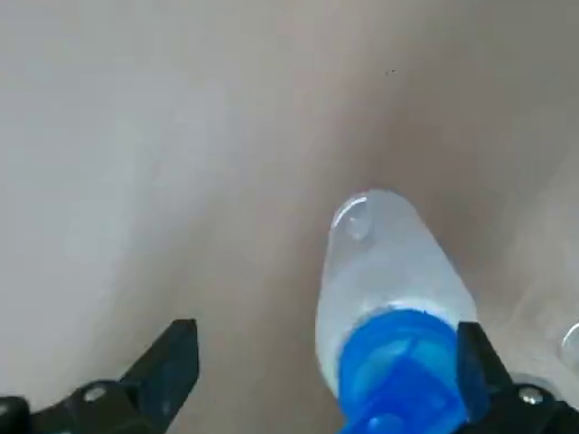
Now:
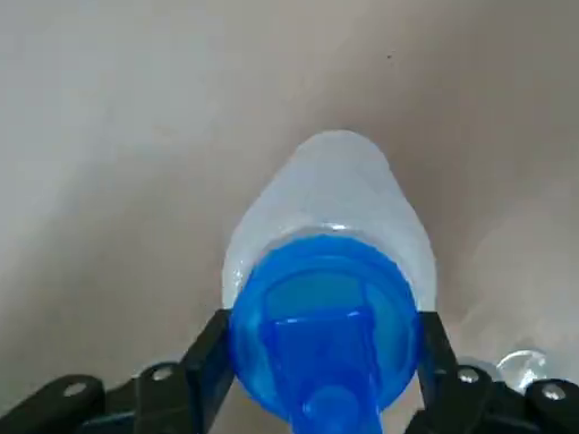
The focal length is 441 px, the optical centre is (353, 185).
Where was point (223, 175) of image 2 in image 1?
[259, 223]
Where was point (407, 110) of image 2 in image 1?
[414, 120]
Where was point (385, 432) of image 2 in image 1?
hidden
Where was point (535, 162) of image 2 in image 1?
[549, 138]
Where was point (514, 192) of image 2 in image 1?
[536, 170]
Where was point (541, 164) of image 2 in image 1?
[555, 138]
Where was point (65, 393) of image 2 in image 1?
on the gripper
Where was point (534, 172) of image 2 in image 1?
[550, 147]
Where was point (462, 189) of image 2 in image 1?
[486, 181]
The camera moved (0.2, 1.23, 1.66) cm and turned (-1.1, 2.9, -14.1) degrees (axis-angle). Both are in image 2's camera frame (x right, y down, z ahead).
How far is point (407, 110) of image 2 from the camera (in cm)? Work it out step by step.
Same point in image 1: (414, 120)
Lens distortion: small
Corrected for the turn = (414, 120) rotated by (1.1, -2.9, 14.1) degrees = (407, 126)
Disparity in y = 126 - 110 = 16 px
Pixels from centre = 126 - 185 = -59 px
Depth = (focal length * move down - pixels from centre * move ahead) / disparity = (441 * 1.23 - (-59) * 1.66) / 16 = (542.43 - (-97.94)) / 16 = 640.37 / 16 = 40.0 cm
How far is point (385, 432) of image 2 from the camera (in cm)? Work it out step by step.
Same point in image 1: hidden, so can't triangulate
Depth by eye ≈ 45.6 cm
